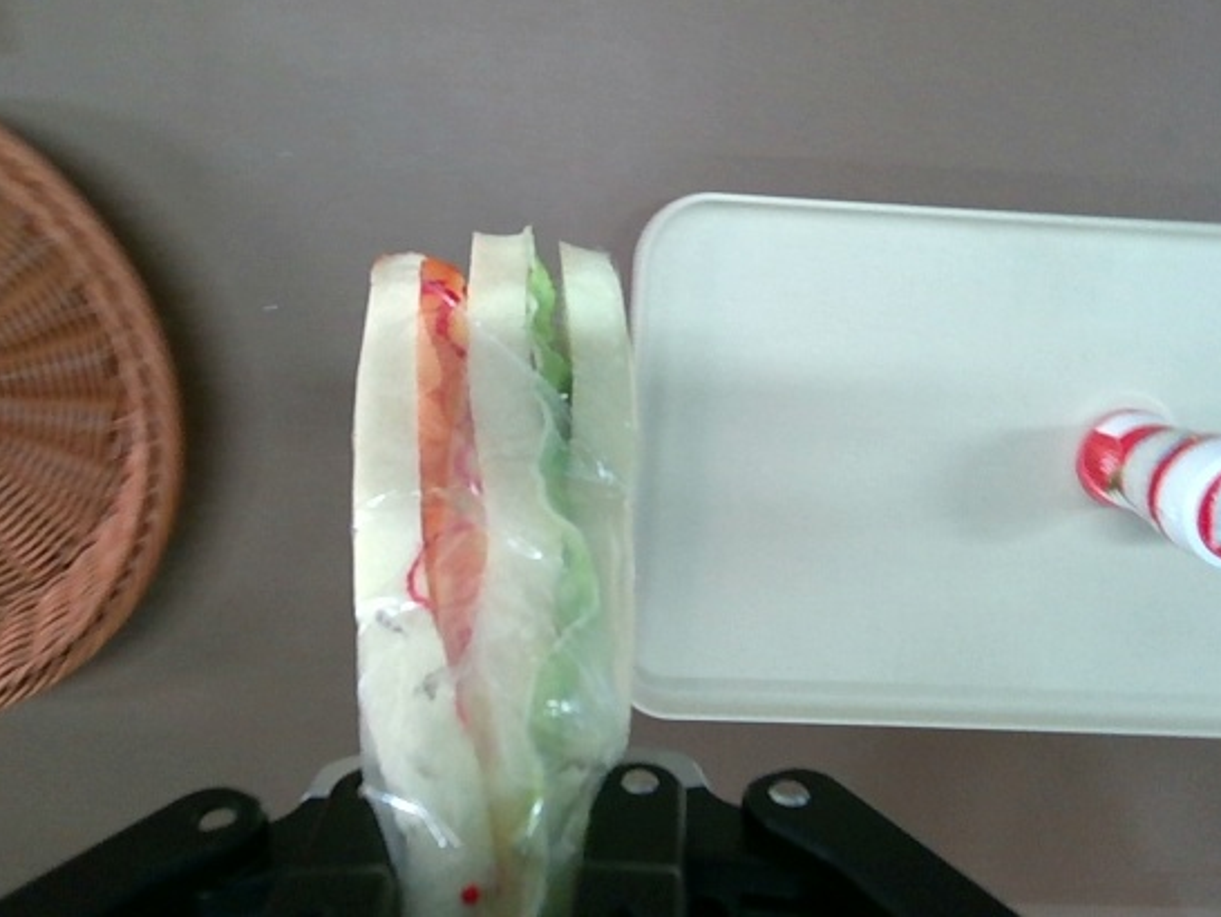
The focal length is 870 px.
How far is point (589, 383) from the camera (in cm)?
14.3
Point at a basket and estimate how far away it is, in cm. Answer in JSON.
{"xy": [12, 396], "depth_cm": 40.2}
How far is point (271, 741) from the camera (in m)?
0.46
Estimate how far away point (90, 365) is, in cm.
40.2
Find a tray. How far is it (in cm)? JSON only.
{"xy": [871, 537], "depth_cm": 43.8}
